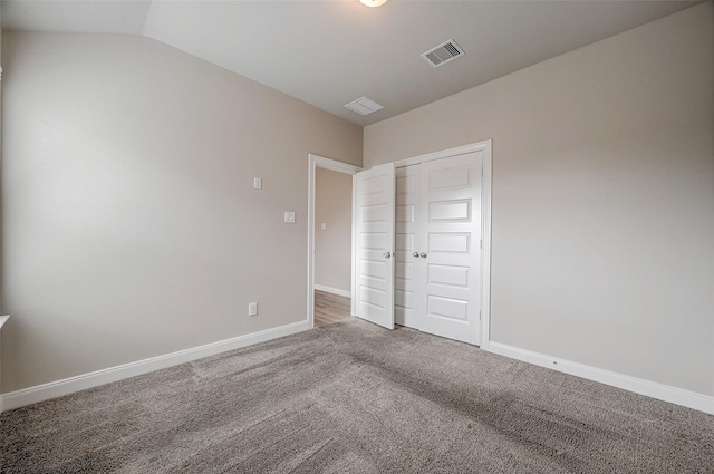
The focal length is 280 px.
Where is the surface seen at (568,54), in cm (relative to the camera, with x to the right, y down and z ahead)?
(187, -162, 246)

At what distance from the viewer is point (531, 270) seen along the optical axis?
2672 millimetres

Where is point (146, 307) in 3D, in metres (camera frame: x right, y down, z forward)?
(-1.79, 0.60, 2.37)

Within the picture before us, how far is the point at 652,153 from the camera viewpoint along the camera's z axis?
6.94 feet

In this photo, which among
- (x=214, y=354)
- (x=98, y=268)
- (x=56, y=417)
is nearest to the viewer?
(x=56, y=417)

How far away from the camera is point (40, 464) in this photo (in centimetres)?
143

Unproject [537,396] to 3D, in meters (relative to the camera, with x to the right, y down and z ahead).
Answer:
(1.36, 1.20, 2.10)

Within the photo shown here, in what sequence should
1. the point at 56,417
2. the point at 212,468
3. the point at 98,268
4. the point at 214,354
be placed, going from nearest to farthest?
the point at 212,468
the point at 56,417
the point at 98,268
the point at 214,354

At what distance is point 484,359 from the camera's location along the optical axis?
2.72 m

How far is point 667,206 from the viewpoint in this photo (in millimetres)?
2061

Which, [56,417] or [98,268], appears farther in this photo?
[98,268]

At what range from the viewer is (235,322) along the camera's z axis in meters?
2.90

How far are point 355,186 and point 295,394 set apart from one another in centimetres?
289

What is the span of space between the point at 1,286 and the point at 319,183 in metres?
4.91

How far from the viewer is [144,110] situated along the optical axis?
2352 millimetres

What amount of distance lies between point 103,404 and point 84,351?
0.46 meters

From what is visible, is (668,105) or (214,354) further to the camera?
(214,354)

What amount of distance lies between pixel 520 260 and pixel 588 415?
1302mm

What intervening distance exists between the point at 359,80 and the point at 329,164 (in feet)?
3.76

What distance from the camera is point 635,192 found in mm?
2178

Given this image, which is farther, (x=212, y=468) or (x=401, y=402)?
(x=401, y=402)

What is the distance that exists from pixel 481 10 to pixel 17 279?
12.3ft

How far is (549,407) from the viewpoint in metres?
1.96
